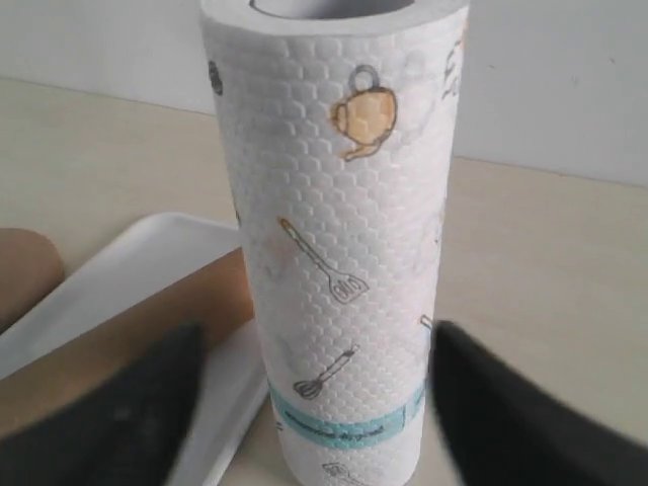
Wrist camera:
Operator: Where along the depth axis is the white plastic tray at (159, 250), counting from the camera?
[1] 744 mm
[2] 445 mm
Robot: 2
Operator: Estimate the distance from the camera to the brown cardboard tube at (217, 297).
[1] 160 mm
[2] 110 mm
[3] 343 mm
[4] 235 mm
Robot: 3
